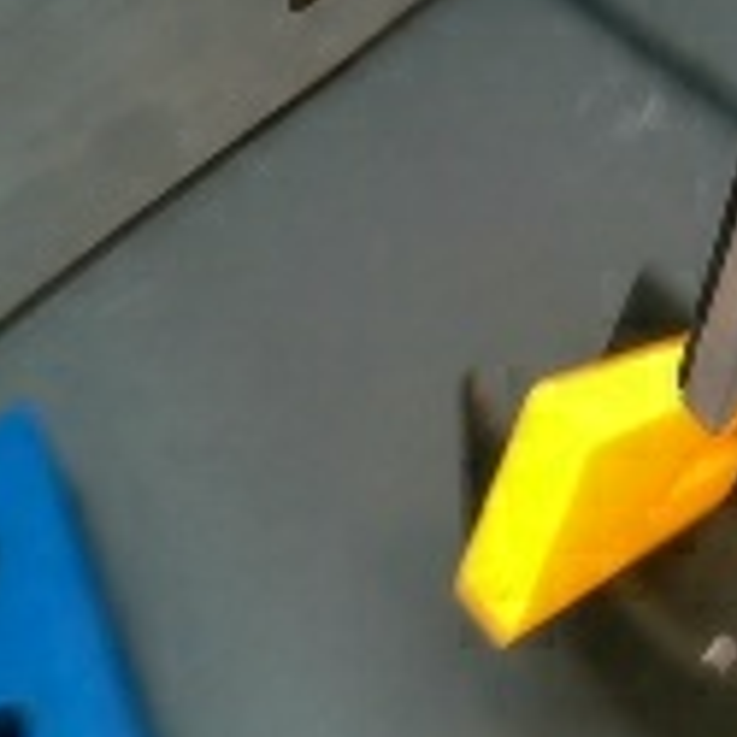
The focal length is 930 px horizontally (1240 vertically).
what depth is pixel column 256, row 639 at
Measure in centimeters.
36.2
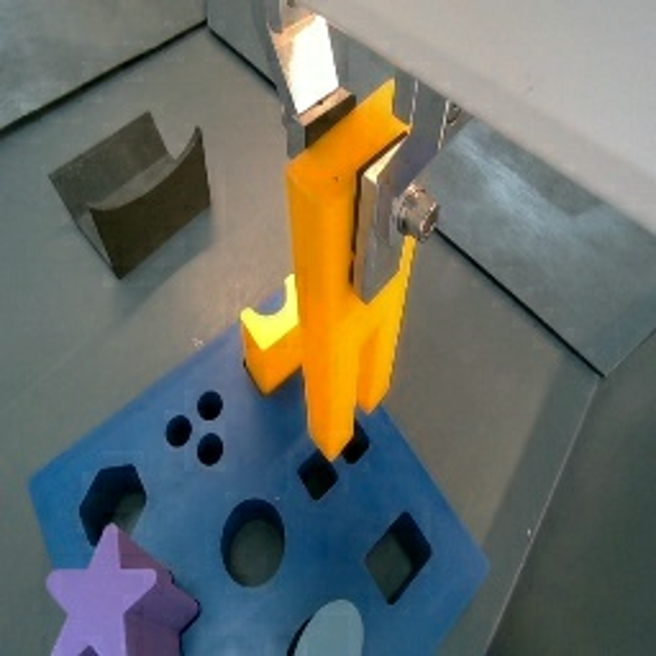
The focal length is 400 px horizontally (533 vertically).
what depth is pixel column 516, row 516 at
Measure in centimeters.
33.9
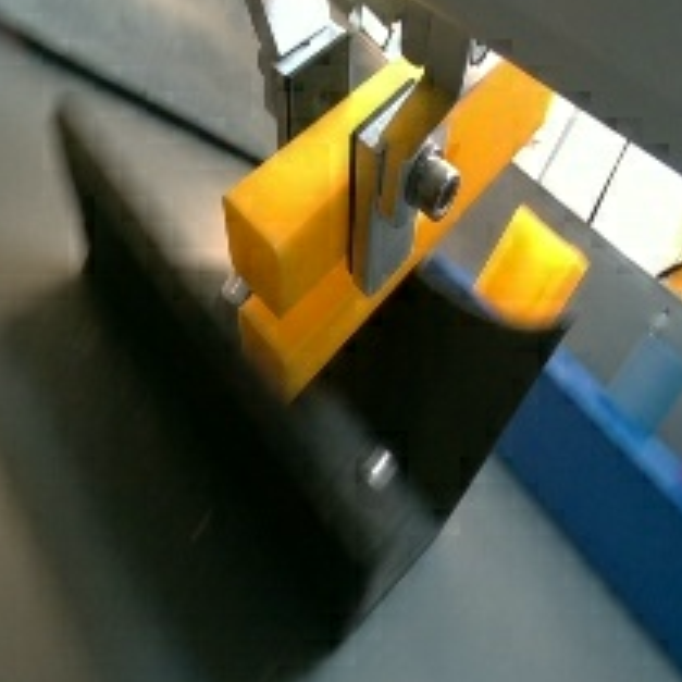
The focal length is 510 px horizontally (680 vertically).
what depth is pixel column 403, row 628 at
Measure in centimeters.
14.2
